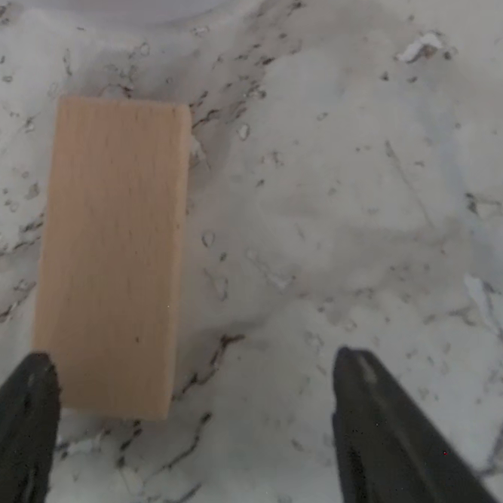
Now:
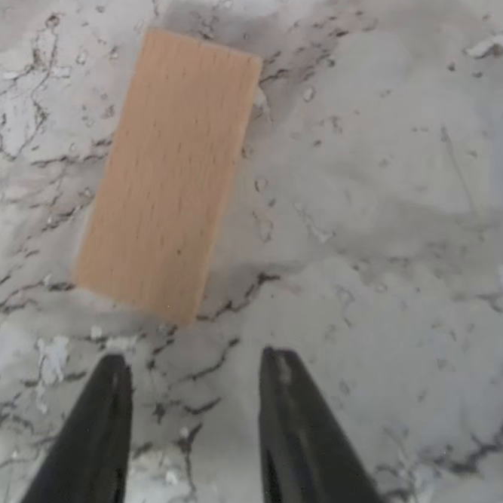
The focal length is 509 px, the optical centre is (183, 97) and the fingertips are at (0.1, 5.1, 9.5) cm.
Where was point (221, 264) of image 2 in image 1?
[182, 338]
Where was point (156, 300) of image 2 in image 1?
[121, 399]
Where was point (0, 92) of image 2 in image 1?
out of view
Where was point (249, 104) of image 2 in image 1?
[183, 158]
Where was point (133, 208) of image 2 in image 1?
[78, 300]
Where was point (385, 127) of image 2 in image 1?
[328, 153]
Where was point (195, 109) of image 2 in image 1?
[122, 177]
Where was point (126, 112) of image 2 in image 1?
[52, 191]
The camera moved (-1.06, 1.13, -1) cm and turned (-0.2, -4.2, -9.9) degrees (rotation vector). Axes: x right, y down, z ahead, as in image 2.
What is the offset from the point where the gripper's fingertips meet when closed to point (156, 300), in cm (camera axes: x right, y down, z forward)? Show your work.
In image 1: (121, 399)
Lens distortion: small
With the camera's turn undone = (121, 399) rotated by (0.2, 4.2, 9.9) degrees = (108, 382)
Shift in y = 382 - 300 = 82 px
Pixels from centre = 382 - 97 = 285 px
Depth = (focal length * move down - pixels from centre * move ahead) / shift = (509 * 1.13 - 285 * (-1)) / 82 = (575.17 - (-285)) / 82 = 860.17 / 82 = 10.5 cm
Right of the camera ~ -0.6 cm
Down from the camera ~ 3.9 cm
From the fingertips = (right, down, depth) - fingertips = (-0.6, 3.9, 10.5) - (0.1, 5.1, 9.5) = (-0.7, -1.2, 1.0) cm
Is that point where the fingertips would close? maybe
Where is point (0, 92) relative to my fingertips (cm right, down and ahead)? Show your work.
In image 1: out of view, so can't triangulate
Depth by eye ~ 14.0 cm
Right of the camera = (x - centre x) * depth / focal length = (0 - 183) * 14.0 / 509 = -5.0 cm
Down from the camera = (y - centre y) * depth / focal length = (92 - 97) * 14.0 / 509 = -0.1 cm
From the fingertips = (right, down, depth) - fingertips = (-5.0, -0.1, 14.0) - (0.1, 5.1, 9.5) = (-5.1, -5.2, 4.5) cm
Is that point where the fingertips would close? no
